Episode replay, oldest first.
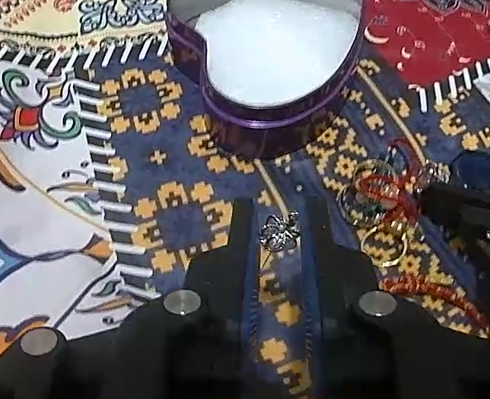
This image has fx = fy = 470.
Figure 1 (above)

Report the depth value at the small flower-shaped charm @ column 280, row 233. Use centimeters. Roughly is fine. It's 19 cm away.
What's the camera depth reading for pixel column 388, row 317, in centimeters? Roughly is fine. About 8 cm.
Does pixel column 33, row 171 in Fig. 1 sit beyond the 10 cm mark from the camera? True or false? true
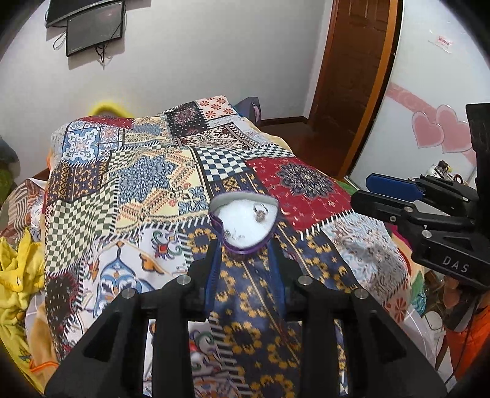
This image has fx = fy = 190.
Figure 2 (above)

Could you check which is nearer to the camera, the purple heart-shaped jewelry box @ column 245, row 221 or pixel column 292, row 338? Pixel column 292, row 338 sits closer.
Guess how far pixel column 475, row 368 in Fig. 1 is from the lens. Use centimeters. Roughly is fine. About 7 cm from the camera.
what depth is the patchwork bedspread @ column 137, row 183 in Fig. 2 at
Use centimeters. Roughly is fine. Roughly 31 cm.
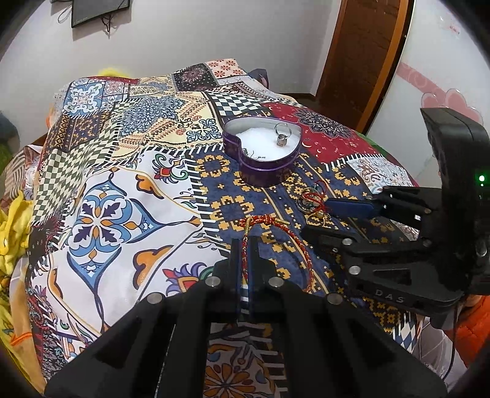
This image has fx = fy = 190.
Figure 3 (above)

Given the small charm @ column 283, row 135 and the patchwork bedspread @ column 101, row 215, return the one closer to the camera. The patchwork bedspread is closest.
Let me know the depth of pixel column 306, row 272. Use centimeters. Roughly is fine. Roughly 14 cm from the viewpoint.
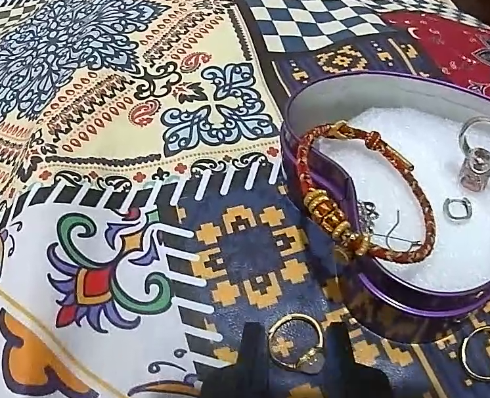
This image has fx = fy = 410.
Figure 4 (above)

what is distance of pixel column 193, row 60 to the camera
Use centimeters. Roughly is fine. Somewhere near 20 cm.
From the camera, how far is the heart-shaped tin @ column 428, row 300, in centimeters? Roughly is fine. Around 10 cm.
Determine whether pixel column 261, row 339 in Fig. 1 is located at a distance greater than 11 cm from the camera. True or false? true
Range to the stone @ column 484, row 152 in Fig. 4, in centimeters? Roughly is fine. That's 13 cm.
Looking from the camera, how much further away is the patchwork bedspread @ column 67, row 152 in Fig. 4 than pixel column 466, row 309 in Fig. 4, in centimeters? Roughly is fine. 6 cm farther.
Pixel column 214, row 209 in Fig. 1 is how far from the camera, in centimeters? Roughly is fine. The camera is 19 cm from pixel column 214, row 209 in Fig. 1.
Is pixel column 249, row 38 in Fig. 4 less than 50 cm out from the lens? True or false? true
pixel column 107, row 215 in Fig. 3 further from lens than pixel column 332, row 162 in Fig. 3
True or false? false
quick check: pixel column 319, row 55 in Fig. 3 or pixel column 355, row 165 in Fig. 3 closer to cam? The closer one is pixel column 355, row 165 in Fig. 3.
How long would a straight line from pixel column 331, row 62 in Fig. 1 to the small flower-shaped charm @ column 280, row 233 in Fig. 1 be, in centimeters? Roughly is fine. I'd say 8 cm.
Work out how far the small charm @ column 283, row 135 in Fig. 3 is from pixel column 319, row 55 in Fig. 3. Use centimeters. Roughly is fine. 212 cm or so.
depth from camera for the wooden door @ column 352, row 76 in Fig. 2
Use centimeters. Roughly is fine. Around 132 cm.
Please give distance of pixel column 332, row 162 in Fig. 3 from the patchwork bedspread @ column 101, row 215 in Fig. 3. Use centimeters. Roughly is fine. My estimate is 26 cm.
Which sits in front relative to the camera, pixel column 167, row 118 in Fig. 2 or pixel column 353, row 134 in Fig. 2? It looks like pixel column 167, row 118 in Fig. 2 is nearer.
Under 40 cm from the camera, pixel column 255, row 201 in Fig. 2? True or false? true
